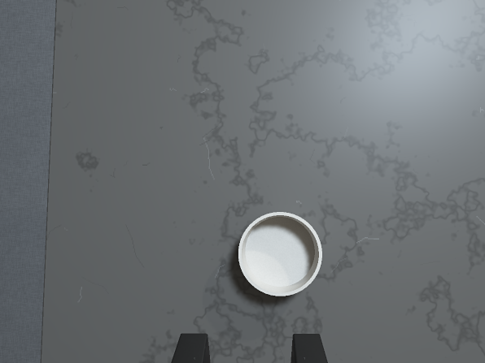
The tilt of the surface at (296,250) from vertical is 90 deg.
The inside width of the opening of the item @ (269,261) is 47 mm.
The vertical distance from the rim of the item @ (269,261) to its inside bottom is 14 mm.
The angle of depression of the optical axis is 83 deg.
